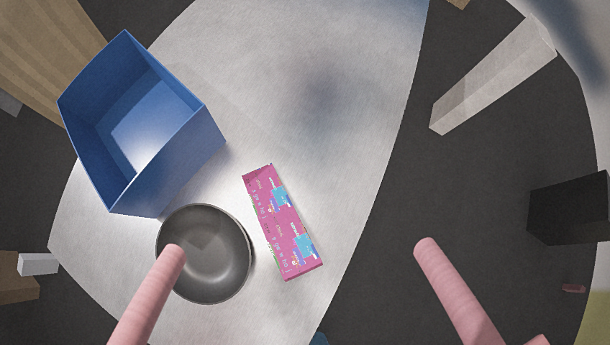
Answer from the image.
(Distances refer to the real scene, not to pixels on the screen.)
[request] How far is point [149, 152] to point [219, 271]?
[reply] 25.0 centimetres
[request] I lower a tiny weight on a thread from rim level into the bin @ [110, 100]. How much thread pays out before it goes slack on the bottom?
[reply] 13.0 centimetres
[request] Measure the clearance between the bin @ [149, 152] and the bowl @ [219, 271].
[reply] 2.8 centimetres
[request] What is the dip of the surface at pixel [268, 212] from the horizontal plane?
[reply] 25 degrees
